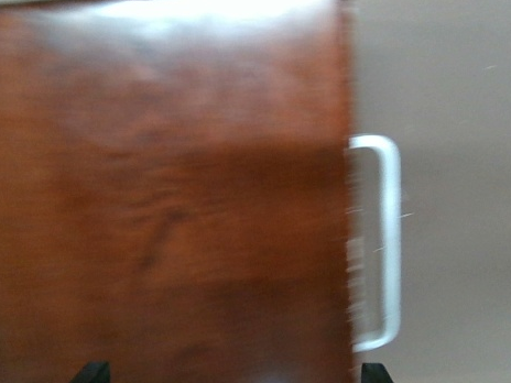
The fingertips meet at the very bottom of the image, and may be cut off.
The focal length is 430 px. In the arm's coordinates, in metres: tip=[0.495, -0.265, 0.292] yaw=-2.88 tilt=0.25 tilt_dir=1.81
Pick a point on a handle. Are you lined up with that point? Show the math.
Handle: pixel (381, 145)
Going straight down, the gripper lands at: (246, 265)
Offset right in the image ≈ 0.130 m
Offset up in the image ≈ 0.029 m
Image right, in the arm's axes = (cos(yaw), sin(yaw)) = (cos(-2.88), sin(-2.88)) = (-0.966, -0.259)
Image up, in the arm's axes = (-sin(yaw), cos(yaw)) = (0.259, -0.966)
Move = offset right × image right + offset up × image up = 0.130 × (-0.966, -0.259) + 0.029 × (0.259, -0.966) = (-0.118, -0.062) m
Goal = tip + move = (0.495, -0.265) + (-0.118, -0.062) = (0.377, -0.327) m
Length of the move = √((-0.118)² + (-0.062)²) = 0.133 m
Lined up (within 0.02 m)? 0.133 ≥ 0.02, so no
